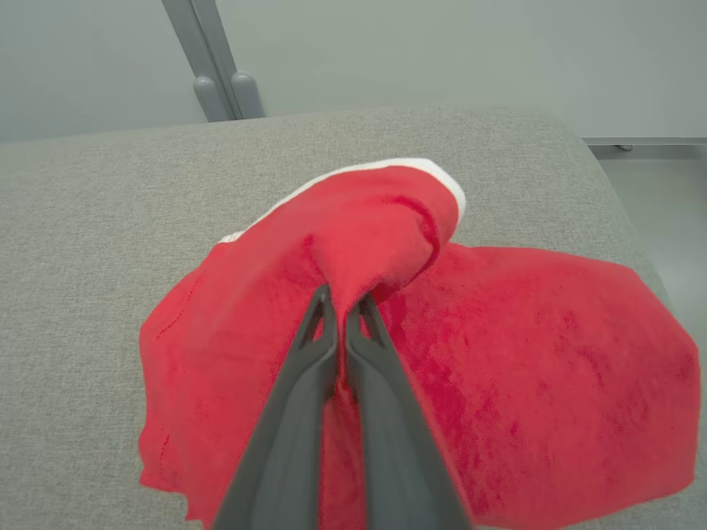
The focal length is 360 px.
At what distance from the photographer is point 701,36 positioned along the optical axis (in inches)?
20.47

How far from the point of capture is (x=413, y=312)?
0.20 m

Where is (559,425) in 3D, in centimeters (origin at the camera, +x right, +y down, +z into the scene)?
(9.6, 7.5, 17.5)

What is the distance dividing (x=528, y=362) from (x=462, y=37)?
50.7 cm

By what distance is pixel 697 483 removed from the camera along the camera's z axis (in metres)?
0.19

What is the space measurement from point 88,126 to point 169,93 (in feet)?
0.58

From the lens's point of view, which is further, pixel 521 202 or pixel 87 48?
pixel 87 48

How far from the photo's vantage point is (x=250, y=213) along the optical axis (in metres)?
0.26

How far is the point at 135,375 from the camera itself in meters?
0.21

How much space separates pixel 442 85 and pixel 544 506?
582 mm

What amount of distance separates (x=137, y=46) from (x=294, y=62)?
0.761 feet

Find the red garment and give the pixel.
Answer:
(371, 221)

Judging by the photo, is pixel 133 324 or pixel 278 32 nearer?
pixel 133 324

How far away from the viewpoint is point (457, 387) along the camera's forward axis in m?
0.18

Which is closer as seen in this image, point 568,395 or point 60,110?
point 568,395

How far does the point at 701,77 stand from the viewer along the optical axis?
22.68 inches

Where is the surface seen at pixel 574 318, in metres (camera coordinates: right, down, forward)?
(0.112, 0.027, 0.191)

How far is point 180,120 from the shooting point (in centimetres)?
62.3
